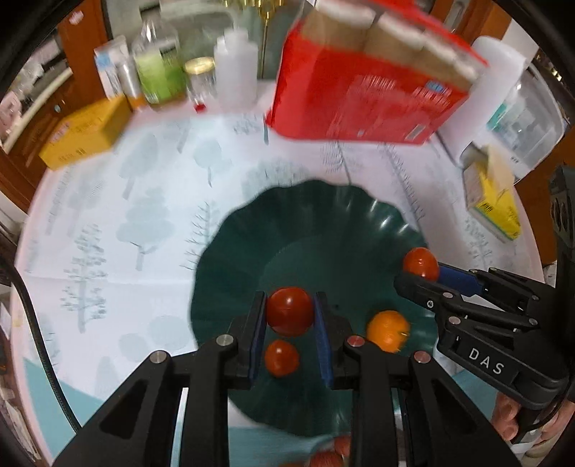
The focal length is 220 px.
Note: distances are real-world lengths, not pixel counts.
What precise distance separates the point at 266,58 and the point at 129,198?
0.348 m

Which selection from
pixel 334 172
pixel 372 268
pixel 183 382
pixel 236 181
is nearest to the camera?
pixel 183 382

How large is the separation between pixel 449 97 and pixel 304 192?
0.251m

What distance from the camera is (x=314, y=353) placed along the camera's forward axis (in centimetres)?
17.6

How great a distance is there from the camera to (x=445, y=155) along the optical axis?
322mm

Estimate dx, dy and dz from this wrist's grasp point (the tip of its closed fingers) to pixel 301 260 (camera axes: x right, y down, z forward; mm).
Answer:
(15, -19, 76)

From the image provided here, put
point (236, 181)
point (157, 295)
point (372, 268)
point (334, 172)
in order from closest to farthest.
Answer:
point (157, 295) < point (372, 268) < point (236, 181) < point (334, 172)

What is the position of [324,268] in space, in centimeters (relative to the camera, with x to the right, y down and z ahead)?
(3.6, 2.4, 20.5)

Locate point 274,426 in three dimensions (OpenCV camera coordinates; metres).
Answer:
(-0.010, 0.145, 0.131)

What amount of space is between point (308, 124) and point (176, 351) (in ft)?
0.929

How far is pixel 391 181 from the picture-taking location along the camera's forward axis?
0.268 meters

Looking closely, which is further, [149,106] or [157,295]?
[149,106]

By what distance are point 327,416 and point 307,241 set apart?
0.546 feet

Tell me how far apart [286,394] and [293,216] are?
16.5 cm

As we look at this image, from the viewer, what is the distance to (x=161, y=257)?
195 mm

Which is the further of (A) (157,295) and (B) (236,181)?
(B) (236,181)

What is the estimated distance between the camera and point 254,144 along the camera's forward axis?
0.861 ft

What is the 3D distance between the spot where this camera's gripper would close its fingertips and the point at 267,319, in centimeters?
2.3

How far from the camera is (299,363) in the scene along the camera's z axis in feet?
0.563

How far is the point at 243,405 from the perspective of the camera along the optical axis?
136 mm

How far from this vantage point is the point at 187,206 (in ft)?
0.719

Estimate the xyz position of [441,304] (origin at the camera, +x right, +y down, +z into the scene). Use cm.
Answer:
(8.9, 3.5, 10.0)

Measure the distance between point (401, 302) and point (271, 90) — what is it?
38.0cm

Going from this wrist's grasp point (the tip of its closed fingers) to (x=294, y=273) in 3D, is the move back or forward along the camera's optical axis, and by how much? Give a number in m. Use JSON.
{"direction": "forward", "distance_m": 0.070}

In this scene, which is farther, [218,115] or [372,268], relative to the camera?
[218,115]

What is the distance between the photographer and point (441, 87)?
6.71 inches

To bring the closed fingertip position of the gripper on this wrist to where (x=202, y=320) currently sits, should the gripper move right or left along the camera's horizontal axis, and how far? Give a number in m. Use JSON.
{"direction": "left", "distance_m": 0.066}
